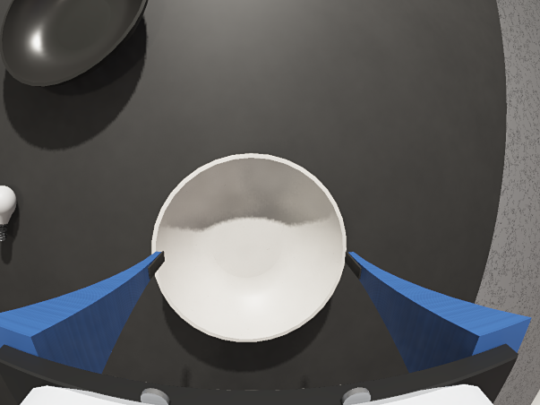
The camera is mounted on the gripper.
Estimate depth: the bulb at (1, 211).
Answer: Roughly 17.6 cm from the viewpoint.
If I'm looking through this camera, how far away is the bowl at (249, 247)?
Answer: Somewhere near 24.1 cm.
Point (509, 104) and point (16, 74): which one is nearer to the camera?
Answer: Point (16, 74) is closest.
Depth reading at point (355, 99)?
Answer: Point (355, 99) sits about 24.9 cm away.
Depth of point (265, 183) from the viewer?
Answer: 22.6 cm, roughly.
Give me the depth of point (350, 245).
Answer: The camera is 26.2 cm from point (350, 245).
In this picture, how far from the camera is point (19, 82)?
Answer: Looks like 18.7 cm.
